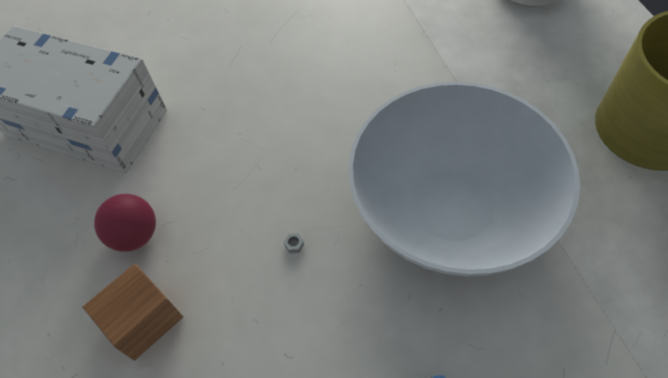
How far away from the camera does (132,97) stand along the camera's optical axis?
17.31 inches

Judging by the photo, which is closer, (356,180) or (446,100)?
(356,180)

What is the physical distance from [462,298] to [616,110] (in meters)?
0.19

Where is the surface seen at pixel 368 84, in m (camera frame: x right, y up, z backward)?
(0.030, 0.092, -0.496)

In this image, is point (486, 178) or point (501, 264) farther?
point (486, 178)

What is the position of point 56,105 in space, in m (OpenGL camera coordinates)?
(-0.207, 0.062, -0.416)

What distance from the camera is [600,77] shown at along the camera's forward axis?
48.5cm

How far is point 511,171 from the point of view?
427 mm

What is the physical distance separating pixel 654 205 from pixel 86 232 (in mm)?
433

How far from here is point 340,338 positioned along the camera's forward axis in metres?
0.38

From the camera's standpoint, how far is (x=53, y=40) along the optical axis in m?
0.45

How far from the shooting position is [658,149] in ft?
1.36

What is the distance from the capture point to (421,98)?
42.5cm

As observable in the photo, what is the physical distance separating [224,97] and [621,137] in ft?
1.07

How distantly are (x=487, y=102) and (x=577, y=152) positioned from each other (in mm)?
89

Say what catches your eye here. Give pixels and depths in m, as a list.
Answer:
- nut (291,239): 0.417 m
- ball (124,222): 0.392 m
- block (132,313): 0.359 m
- box (76,98): 0.419 m

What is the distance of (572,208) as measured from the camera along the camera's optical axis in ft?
1.19
